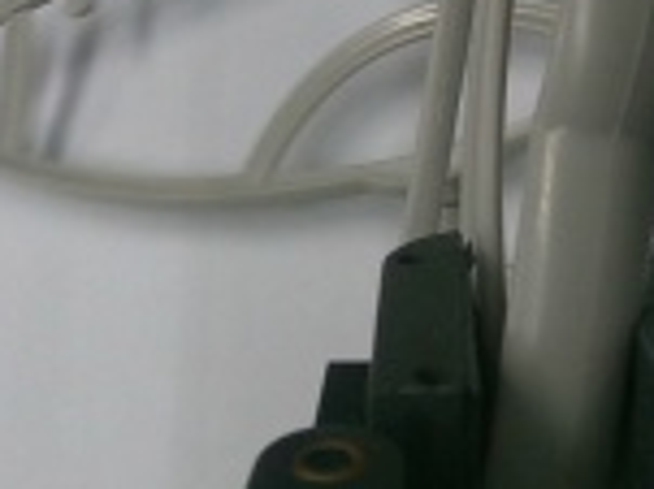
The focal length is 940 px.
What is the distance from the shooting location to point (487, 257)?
4.10 inches

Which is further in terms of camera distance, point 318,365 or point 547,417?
point 318,365

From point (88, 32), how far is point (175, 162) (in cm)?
7.1

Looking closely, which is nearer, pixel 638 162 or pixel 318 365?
pixel 638 162

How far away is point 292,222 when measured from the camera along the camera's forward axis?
10.89 inches

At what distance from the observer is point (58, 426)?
0.982ft

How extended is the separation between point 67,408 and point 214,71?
11.5 cm

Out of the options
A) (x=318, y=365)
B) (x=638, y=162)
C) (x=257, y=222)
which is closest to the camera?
(x=638, y=162)

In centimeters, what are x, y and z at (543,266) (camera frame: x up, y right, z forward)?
(-0.2, 2.0, 8.4)

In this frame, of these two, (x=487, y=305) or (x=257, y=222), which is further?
(x=257, y=222)

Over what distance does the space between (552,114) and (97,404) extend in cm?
23.7

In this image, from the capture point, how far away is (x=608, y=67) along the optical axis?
0.078m

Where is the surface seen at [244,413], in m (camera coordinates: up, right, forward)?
(-0.047, -0.022, 0.266)

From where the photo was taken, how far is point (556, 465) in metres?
0.084

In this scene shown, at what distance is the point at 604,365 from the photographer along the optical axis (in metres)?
0.083

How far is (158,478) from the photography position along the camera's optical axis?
0.903 feet

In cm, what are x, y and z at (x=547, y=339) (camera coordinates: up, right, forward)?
(-0.9, 2.0, 8.4)

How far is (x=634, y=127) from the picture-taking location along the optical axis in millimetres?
79

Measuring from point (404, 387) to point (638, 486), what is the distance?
0.023 meters

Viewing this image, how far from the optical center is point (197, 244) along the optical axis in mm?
292

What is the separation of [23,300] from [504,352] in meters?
0.261

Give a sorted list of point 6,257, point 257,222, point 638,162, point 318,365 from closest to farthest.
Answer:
point 638,162, point 318,365, point 257,222, point 6,257

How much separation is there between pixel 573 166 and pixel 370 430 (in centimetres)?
2.9
